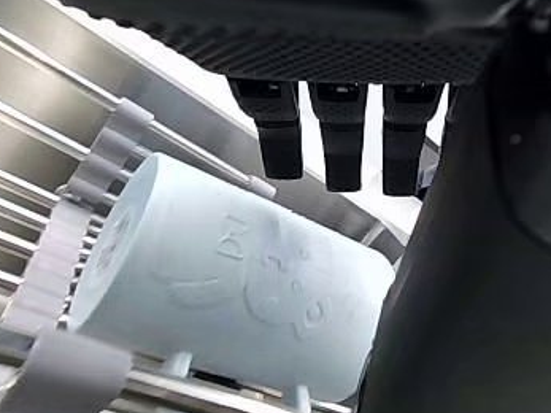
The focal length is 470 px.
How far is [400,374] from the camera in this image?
6.5cm

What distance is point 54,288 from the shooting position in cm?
20.9

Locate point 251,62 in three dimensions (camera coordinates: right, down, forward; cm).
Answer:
(-0.3, -2.4, 8.1)

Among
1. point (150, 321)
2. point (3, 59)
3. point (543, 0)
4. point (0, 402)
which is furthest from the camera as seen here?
point (3, 59)

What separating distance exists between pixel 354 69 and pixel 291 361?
114 mm

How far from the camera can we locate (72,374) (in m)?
0.10

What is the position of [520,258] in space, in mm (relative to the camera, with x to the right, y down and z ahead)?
(28, 6, 49)

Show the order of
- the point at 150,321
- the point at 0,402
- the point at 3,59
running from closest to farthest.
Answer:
1. the point at 0,402
2. the point at 150,321
3. the point at 3,59

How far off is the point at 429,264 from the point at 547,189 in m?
0.02

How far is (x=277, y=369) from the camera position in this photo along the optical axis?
0.527ft

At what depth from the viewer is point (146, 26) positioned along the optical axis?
0.07 m

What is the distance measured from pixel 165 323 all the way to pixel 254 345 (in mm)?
28

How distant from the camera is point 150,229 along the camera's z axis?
0.529 feet

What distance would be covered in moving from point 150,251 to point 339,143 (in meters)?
0.07

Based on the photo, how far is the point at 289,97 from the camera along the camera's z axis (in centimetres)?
13.1

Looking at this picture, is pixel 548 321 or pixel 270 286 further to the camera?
pixel 270 286

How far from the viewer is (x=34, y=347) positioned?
0.10m

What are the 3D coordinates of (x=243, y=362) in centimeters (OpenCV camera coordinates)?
(-1.0, 5.1, 15.9)

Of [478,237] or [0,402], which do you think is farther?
[0,402]

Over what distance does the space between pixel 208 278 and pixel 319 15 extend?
0.376 feet

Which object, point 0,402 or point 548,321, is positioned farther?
point 0,402

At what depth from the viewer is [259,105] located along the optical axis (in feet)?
0.43
